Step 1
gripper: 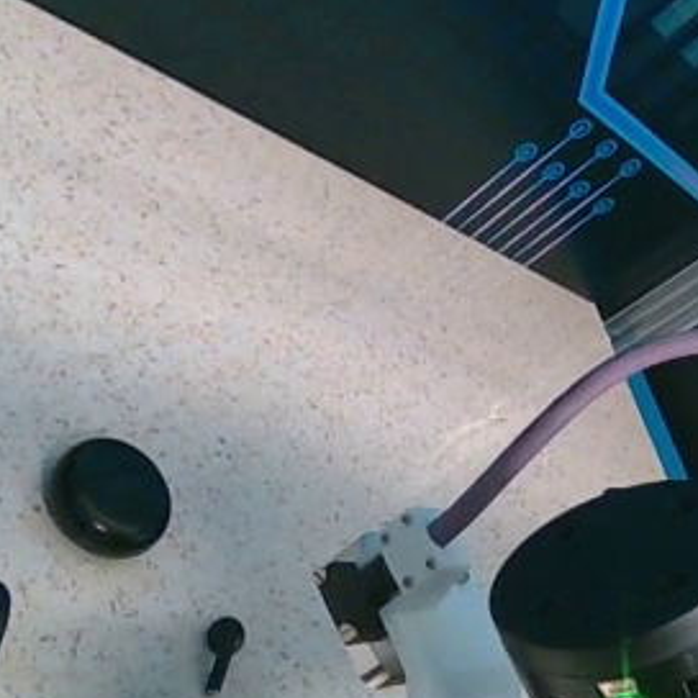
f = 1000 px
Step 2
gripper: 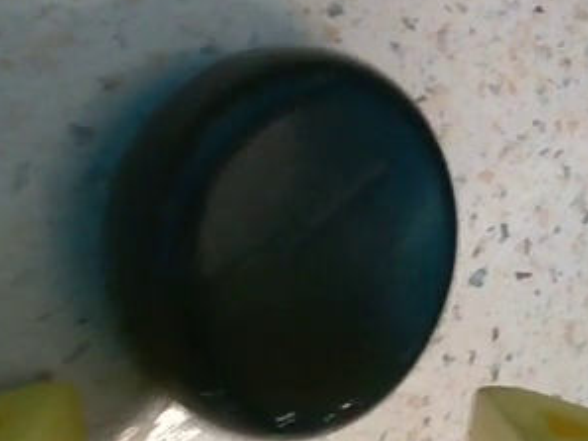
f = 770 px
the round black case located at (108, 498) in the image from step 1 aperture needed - 4.7cm
